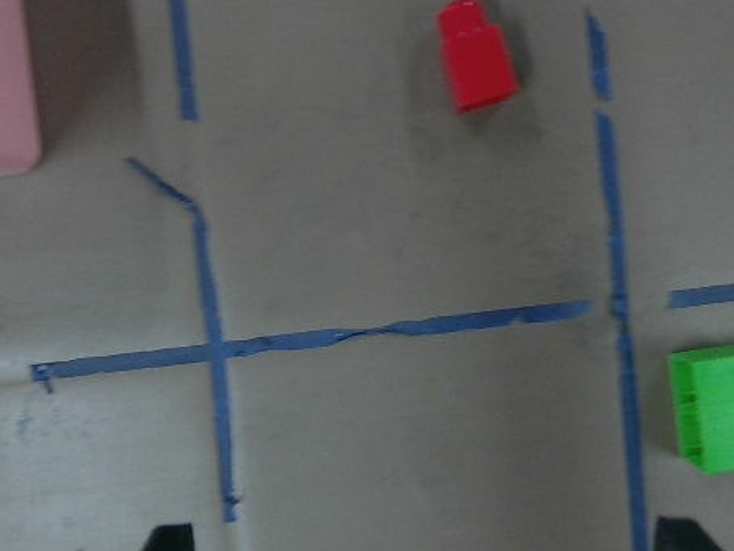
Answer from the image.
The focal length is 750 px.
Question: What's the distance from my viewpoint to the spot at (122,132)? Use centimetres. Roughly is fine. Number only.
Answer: 44

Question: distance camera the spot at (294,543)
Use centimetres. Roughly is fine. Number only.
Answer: 45

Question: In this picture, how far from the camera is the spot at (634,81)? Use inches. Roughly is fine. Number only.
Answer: 17

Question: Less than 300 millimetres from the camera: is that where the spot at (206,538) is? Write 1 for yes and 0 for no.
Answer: 0

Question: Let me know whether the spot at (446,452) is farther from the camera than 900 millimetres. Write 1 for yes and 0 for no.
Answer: 0

